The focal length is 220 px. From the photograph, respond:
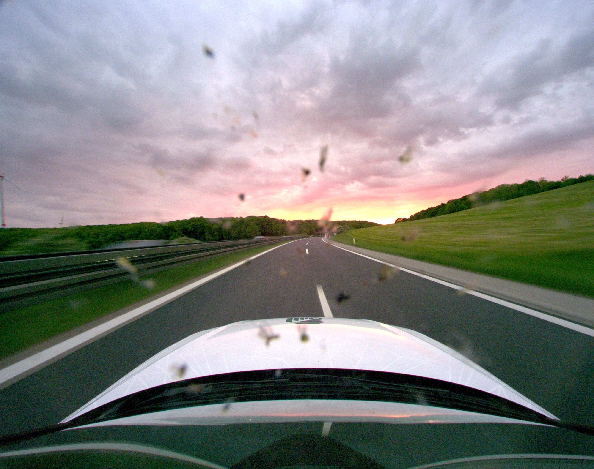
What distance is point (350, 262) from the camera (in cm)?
1236

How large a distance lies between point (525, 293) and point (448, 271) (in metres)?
3.31

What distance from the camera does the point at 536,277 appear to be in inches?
257

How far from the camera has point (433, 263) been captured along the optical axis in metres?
10.8

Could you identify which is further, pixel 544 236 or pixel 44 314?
pixel 544 236

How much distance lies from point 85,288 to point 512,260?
12659 mm

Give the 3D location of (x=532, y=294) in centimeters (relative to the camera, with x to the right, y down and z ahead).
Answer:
(556, 145, 535)

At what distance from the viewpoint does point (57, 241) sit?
21.1 meters

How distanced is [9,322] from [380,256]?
1522cm

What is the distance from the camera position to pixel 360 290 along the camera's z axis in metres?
6.04

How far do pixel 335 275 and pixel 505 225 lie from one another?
4026 cm

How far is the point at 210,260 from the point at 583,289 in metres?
13.4

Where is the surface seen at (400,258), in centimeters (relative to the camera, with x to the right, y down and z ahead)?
(609, 153, 1362)

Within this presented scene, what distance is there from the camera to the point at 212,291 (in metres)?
6.05

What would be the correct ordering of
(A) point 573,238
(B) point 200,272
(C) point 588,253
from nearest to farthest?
(B) point 200,272
(C) point 588,253
(A) point 573,238

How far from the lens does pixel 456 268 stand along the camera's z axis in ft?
30.6

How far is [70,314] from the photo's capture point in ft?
13.4

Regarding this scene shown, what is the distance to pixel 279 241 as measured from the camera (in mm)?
38532

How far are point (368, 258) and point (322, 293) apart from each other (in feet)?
29.2

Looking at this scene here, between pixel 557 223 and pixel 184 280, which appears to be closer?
pixel 184 280

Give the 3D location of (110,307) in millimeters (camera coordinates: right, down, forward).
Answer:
(-3954, 1527, 4607)

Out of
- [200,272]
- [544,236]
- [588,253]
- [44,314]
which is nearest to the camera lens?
[44,314]
